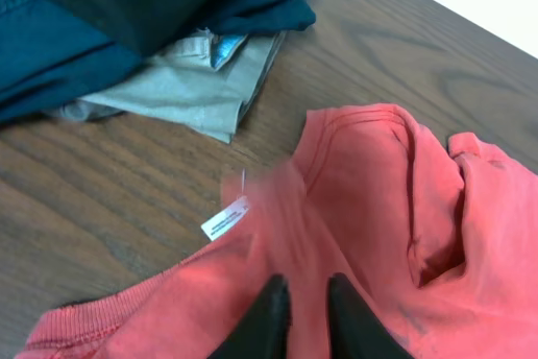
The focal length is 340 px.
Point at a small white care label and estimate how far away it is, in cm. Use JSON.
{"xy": [221, 222], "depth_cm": 19.5}
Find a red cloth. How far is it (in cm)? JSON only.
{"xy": [382, 207], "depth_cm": 22.0}
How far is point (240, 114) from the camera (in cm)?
21.2
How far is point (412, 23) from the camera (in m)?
0.322
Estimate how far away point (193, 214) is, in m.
0.193
